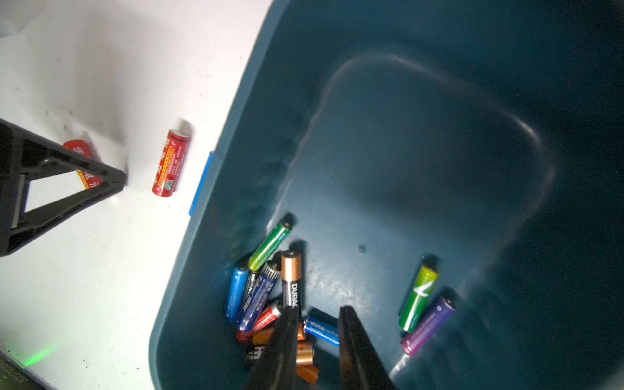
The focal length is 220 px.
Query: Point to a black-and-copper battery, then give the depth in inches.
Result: <291, 280>, 5.9 inches
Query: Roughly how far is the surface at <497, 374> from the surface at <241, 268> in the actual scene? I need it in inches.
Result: It comes to 6.0 inches.
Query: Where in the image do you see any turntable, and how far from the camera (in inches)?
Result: No turntable in view, so I can't say.
